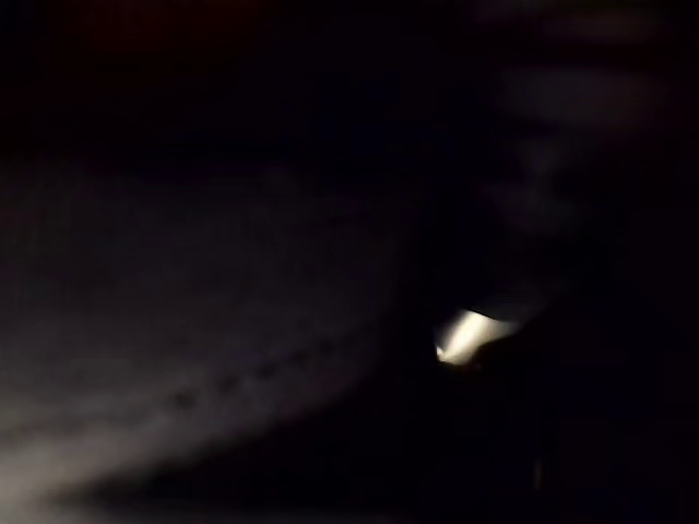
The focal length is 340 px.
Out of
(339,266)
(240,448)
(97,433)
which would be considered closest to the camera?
(97,433)

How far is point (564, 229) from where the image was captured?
0.284 ft

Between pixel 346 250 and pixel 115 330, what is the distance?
51 millimetres

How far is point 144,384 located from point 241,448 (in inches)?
0.95

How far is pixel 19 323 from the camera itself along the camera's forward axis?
1.84 inches

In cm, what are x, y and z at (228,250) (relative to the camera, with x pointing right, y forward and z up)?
(-2.7, 7.1, 0.7)

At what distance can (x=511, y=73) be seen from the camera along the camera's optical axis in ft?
0.223

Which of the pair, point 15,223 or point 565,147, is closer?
point 15,223

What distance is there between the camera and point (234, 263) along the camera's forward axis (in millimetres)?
72

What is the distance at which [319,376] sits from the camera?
0.259ft

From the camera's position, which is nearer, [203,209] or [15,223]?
[15,223]

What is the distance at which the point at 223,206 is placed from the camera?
0.071 meters

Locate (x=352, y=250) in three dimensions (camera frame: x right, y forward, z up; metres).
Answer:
(-0.001, 0.088, 0.008)

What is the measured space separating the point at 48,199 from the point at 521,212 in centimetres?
9.1

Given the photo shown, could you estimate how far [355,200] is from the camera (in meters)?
0.090

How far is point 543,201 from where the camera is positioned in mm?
83

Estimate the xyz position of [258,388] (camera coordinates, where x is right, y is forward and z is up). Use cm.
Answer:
(-2.1, 7.1, -2.2)

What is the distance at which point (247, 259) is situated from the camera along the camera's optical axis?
0.074 m

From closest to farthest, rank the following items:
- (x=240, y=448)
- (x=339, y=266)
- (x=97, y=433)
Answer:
(x=97, y=433) → (x=240, y=448) → (x=339, y=266)

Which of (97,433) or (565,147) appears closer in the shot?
(97,433)

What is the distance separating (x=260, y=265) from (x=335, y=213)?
0.077ft

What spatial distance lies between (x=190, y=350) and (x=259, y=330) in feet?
0.051

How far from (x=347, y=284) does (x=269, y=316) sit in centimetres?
2.2
